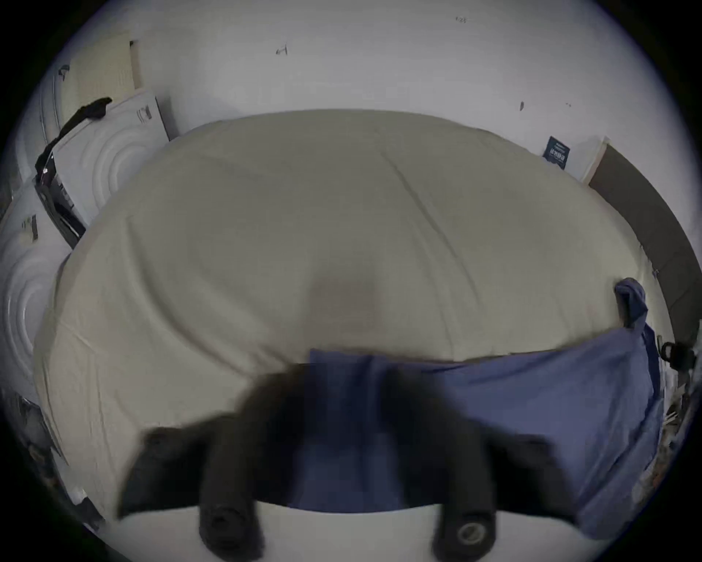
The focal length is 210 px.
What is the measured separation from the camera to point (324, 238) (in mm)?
172

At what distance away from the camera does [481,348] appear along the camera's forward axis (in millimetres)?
122

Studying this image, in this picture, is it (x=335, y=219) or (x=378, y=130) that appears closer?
(x=335, y=219)

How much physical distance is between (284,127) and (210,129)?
0.43 m

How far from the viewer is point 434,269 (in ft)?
0.51

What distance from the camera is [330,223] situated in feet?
0.59

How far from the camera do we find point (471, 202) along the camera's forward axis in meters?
0.22

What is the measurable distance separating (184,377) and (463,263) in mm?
235

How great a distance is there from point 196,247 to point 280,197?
10.4 centimetres

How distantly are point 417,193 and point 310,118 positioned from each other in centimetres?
46.7

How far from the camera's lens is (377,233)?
0.18m

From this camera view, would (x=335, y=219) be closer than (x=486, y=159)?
Yes

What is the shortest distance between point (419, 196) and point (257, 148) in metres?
0.31

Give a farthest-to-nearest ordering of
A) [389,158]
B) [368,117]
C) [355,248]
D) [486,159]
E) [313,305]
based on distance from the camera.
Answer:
[368,117] > [486,159] > [389,158] > [355,248] > [313,305]

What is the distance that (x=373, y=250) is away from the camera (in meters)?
0.17

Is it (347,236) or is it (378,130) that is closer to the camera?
(347,236)

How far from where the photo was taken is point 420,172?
0.25m

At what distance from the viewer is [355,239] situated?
0.17 metres

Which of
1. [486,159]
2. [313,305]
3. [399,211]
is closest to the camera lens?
[313,305]

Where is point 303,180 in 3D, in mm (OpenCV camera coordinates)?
(-57, -122, 226)

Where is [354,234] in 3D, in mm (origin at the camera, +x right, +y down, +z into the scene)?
(3, -40, 174)

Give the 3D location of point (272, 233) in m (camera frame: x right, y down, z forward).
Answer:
(-0.070, -0.044, 0.175)

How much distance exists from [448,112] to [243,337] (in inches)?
37.59
